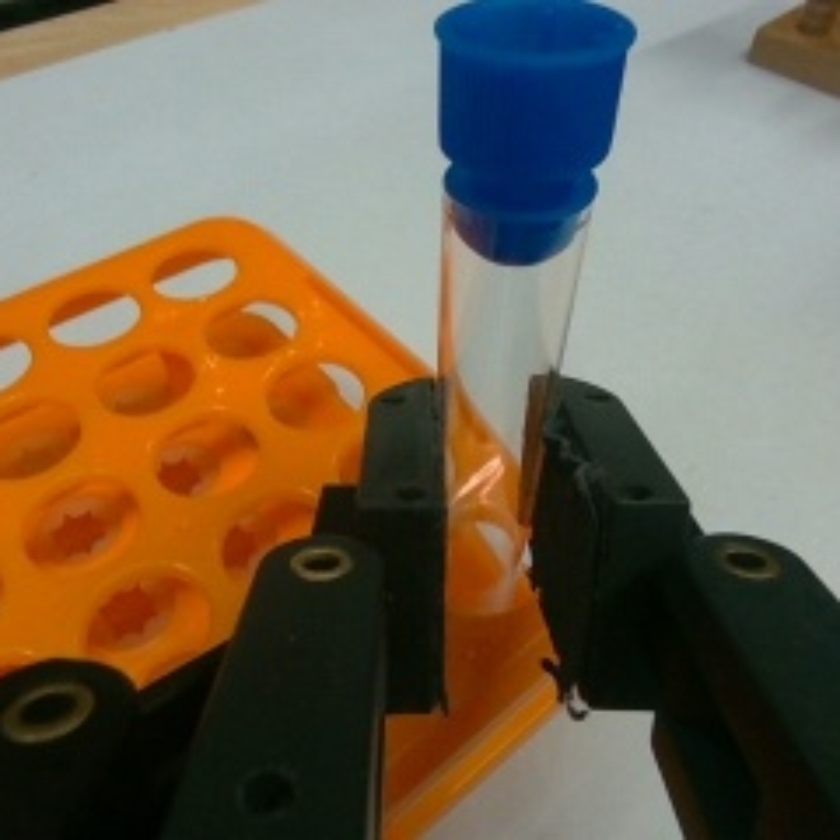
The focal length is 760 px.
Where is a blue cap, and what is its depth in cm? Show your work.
Location: (533, 50)
Edge pixels: (442, 133), (610, 133)
Apparent span = 610 − 442 = 168 px
Actual span ≈ 1.2 cm
Depth = focal length × actual span ÷ apparent span = 760 × 1.2 ÷ 168 = 5.4 cm
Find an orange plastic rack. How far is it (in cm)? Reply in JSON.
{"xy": [5, 498], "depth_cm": 12.3}
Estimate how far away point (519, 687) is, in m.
0.094
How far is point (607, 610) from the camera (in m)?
0.077
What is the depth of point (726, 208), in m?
0.266
